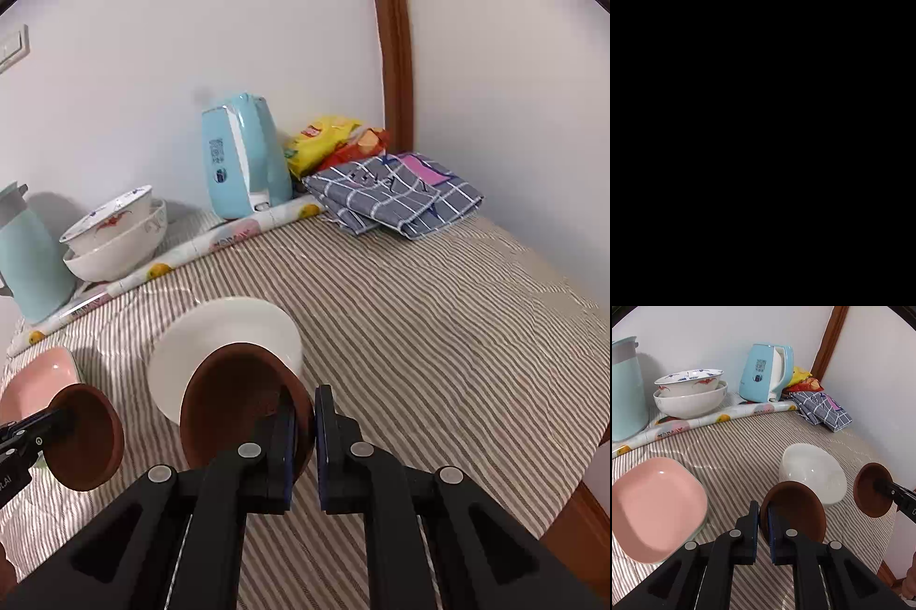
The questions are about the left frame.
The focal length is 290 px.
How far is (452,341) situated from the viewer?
262 millimetres

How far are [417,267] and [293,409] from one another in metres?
0.30

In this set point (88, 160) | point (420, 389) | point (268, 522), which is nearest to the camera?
point (268, 522)

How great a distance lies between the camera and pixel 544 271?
1.079 feet

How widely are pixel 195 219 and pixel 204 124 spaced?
0.619ft

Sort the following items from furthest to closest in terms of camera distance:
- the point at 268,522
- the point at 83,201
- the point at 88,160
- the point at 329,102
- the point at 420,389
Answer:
the point at 329,102 > the point at 83,201 > the point at 88,160 > the point at 420,389 > the point at 268,522

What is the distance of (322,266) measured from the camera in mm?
365

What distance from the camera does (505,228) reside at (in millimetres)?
497

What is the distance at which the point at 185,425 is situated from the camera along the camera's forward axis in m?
0.12

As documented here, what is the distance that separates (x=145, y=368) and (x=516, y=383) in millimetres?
385

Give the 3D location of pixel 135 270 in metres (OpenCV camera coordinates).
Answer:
(-0.252, -0.055, 0.376)

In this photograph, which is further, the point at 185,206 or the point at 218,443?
the point at 185,206

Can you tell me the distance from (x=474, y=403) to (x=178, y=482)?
239 mm

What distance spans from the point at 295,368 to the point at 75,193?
0.53 metres

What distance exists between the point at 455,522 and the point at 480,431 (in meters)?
0.20

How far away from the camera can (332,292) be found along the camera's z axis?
32.8cm

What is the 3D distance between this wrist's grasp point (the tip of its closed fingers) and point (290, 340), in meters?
0.09

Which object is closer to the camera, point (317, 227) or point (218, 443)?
point (218, 443)

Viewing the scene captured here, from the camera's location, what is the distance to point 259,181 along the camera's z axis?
1.292ft

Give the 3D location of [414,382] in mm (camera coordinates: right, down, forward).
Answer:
(97, 68, 235)

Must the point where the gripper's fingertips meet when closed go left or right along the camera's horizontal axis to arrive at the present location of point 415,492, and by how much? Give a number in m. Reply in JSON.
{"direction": "right", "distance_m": 0.029}

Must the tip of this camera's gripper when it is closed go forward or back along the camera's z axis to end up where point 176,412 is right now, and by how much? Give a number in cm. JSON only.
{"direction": "forward", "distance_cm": 5.2}

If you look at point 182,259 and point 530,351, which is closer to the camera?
point 530,351

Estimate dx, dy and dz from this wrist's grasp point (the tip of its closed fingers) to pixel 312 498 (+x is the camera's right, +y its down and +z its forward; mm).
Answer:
(4, 98, 49)

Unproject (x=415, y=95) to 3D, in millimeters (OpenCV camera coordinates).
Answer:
(272, -528, 541)

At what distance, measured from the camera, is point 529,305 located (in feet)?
0.94

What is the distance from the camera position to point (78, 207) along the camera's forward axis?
0.40 metres
